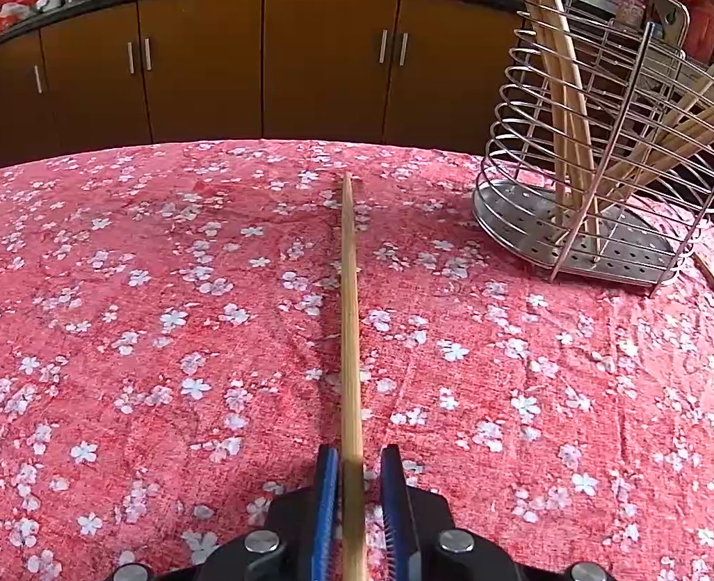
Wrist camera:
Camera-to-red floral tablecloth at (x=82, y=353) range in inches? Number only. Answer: 5.7
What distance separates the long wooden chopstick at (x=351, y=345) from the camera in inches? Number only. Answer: 6.1
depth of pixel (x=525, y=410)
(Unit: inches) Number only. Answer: 5.7
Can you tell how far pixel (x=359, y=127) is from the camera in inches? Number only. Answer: 50.8
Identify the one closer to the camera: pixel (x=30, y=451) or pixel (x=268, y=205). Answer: pixel (x=30, y=451)
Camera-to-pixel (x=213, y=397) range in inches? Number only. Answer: 5.4
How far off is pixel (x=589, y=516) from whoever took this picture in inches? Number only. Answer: 4.5
